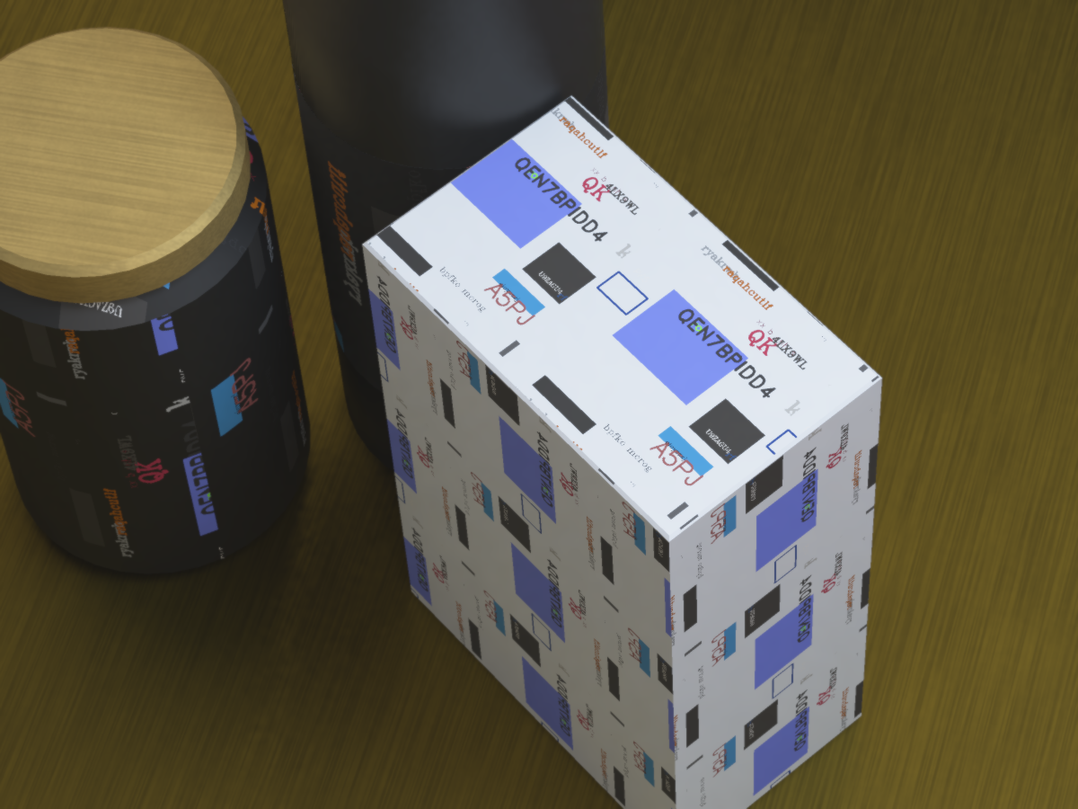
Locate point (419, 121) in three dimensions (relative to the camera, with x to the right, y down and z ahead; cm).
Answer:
(-2.8, -6.6, 89.2)

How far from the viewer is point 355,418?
1.039 meters

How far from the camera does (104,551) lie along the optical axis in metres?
1.012

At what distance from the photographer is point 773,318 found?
2.839 feet

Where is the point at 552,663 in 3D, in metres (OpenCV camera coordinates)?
(0.003, 0.065, 0.956)

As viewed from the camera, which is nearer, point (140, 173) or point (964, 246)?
point (140, 173)

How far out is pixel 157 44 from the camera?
94.0cm

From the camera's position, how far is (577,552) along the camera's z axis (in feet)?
2.919

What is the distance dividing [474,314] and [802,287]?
0.216 m

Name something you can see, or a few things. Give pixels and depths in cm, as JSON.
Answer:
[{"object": "jar", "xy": [141, 306], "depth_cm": 91.9}]

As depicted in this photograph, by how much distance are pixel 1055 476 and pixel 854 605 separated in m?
0.115

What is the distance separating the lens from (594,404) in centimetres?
85.5

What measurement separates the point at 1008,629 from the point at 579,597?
15.0 centimetres

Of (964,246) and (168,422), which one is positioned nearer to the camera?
(168,422)

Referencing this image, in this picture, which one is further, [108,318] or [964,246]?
[964,246]

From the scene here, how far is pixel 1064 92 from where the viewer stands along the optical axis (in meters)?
1.098

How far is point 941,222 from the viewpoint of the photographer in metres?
1.075

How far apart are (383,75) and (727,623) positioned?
0.490 ft
